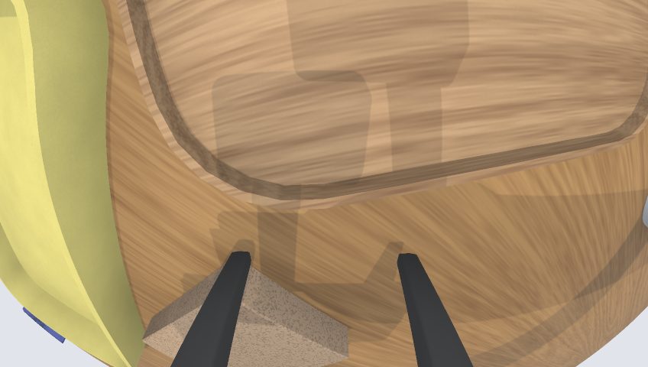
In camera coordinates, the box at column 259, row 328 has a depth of 104 millimeters.
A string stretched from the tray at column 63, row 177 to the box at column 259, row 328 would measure 97 millimeters.
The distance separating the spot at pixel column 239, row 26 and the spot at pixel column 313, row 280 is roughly 102 millimeters.
